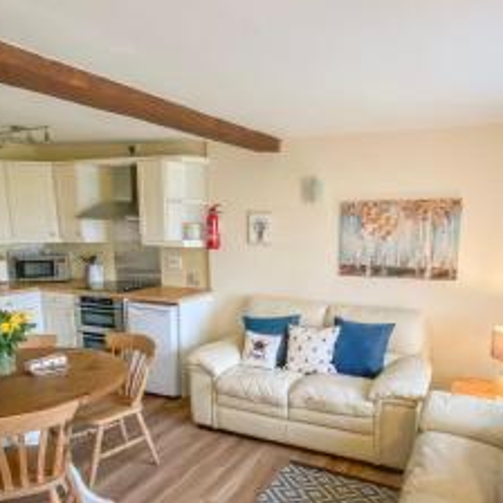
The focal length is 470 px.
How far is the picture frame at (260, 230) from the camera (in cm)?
423.8
